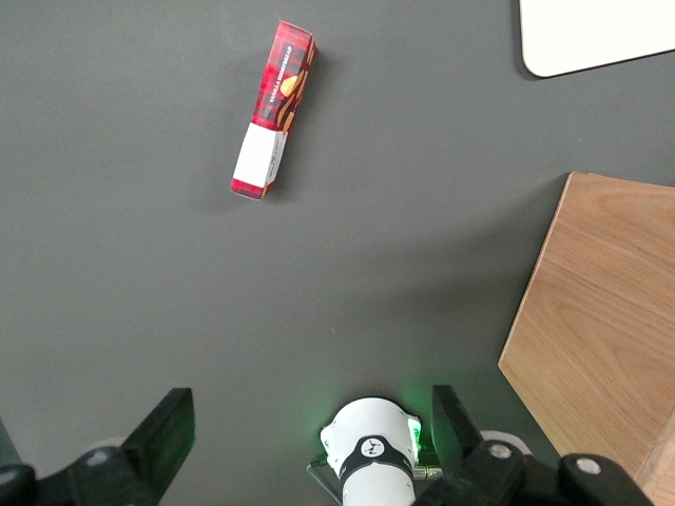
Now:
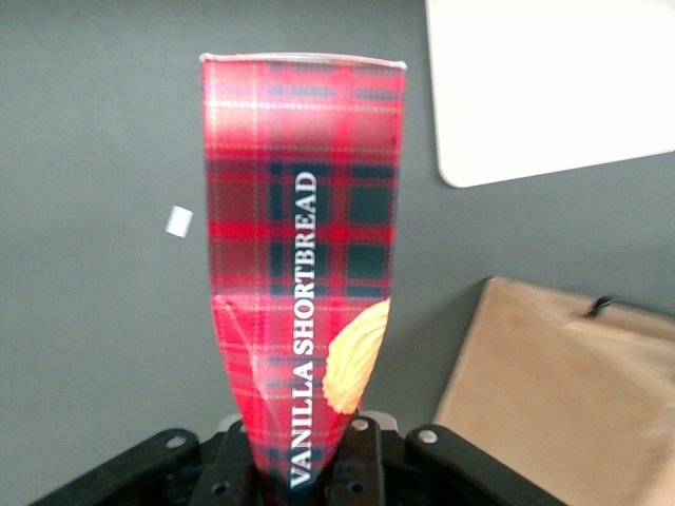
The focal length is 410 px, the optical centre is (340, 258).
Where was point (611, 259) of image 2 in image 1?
out of view
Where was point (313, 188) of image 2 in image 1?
out of view
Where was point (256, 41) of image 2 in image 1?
out of view
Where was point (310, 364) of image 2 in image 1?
moved
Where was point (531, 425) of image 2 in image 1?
[619, 284]
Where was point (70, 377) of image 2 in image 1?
[182, 265]
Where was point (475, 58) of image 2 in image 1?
out of view
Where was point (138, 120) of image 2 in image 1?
[247, 19]
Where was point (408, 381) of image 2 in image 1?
[486, 278]
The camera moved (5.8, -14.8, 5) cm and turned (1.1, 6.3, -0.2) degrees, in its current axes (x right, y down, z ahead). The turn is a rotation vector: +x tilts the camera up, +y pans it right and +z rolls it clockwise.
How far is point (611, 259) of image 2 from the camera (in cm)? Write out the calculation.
In image 1: out of view, so can't triangulate
Depth ≈ 63.3 cm
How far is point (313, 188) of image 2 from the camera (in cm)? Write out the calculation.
In image 1: out of view, so can't triangulate
Depth ≈ 7.8 cm
